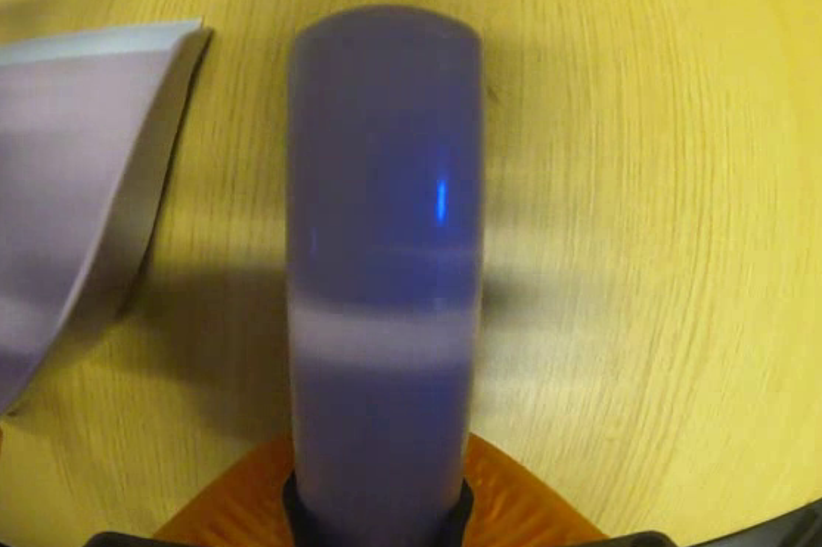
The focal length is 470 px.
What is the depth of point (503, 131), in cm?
12.6
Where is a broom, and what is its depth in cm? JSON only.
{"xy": [385, 267], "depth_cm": 7.5}
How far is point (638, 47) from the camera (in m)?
0.12
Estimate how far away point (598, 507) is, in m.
0.14
